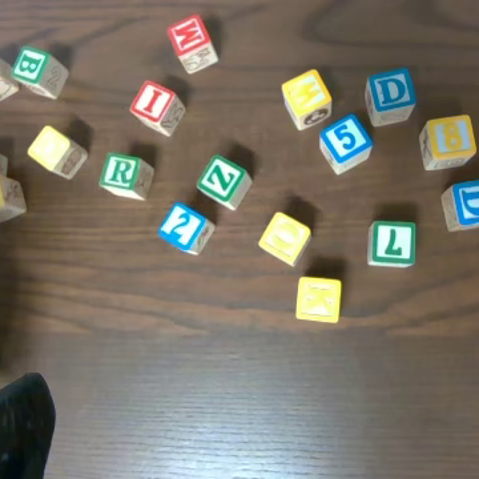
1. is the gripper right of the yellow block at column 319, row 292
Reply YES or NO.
NO
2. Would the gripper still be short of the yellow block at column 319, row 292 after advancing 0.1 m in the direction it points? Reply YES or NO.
YES
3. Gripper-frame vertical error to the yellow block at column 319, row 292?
0.094 m down
